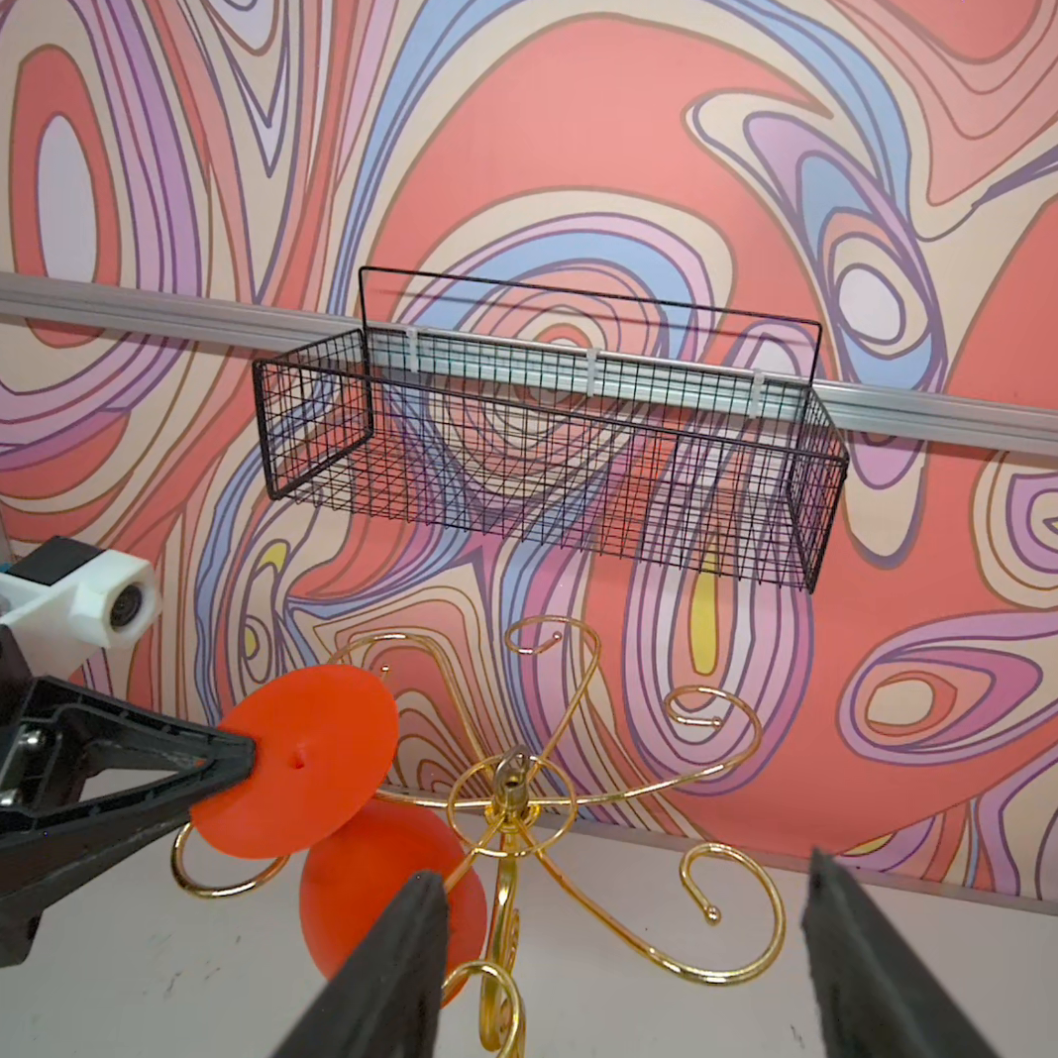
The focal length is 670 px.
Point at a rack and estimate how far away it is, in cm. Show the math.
Location: (551, 441)
Endpoints: (530, 538), (573, 288)
Size in pixels = √((573 − 530)² + (538 − 288)²) = 254 px
True size ≈ 21.9 cm
Depth = focal length × true size / size in pixels = 670 × 21.9 / 254 = 57.8 cm
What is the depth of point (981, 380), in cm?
55.1
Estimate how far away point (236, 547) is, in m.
0.684
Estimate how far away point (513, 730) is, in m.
0.722
